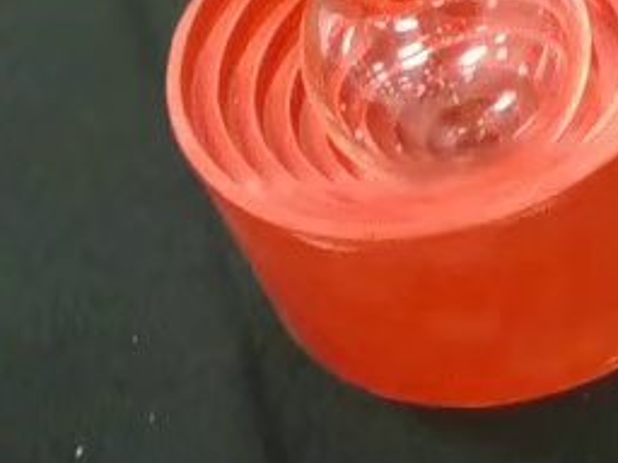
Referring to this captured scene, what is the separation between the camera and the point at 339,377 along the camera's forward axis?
26.5 centimetres

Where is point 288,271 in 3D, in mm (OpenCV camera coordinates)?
(-3, 7, 241)

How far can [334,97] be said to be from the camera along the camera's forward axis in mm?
244

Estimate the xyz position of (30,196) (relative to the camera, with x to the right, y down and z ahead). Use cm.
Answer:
(-6.0, -0.8, 32.1)

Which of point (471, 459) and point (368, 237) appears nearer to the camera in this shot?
point (368, 237)

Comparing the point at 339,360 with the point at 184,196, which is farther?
the point at 184,196

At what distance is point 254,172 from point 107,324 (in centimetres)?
6.4

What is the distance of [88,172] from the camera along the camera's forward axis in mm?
320

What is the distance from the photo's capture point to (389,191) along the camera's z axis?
0.773ft

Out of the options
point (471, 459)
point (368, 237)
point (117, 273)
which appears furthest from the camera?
point (117, 273)

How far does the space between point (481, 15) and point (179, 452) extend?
0.317 feet

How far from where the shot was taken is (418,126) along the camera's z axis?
0.774 feet

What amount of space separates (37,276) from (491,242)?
0.121m

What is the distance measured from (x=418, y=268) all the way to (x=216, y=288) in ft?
0.242

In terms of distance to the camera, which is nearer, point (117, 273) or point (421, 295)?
point (421, 295)

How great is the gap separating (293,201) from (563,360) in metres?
0.052

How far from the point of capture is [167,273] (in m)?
0.295

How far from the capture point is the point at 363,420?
0.849 ft

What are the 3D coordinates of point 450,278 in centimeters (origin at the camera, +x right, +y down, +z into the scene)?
(2.2, 0.7, 22.4)

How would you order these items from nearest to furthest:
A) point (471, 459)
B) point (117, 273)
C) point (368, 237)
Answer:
point (368, 237)
point (471, 459)
point (117, 273)

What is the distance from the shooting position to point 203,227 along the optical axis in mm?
299

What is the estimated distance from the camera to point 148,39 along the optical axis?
1.121 ft

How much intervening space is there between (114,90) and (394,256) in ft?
0.429
